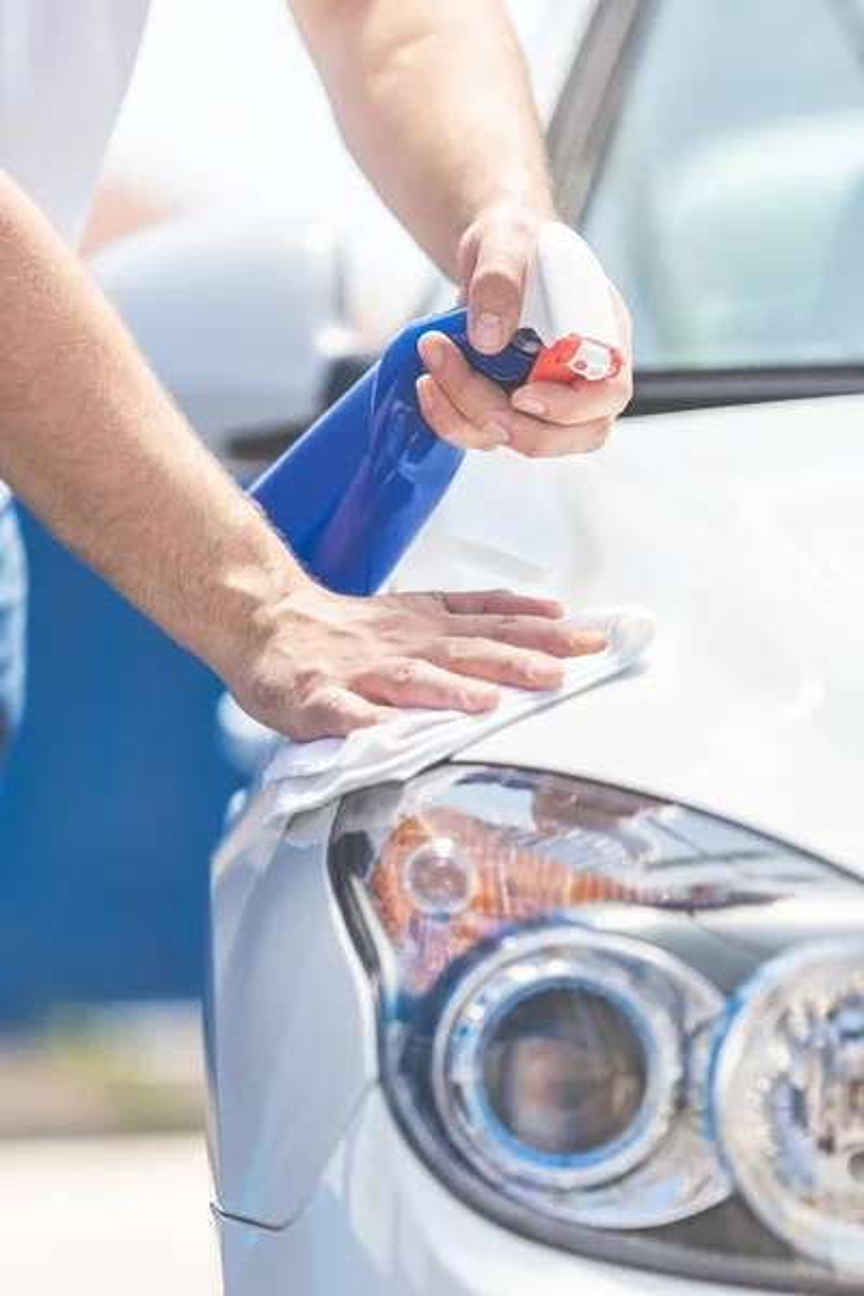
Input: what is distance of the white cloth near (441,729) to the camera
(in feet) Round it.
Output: 4 ft
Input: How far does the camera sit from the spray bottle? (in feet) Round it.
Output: 5 ft
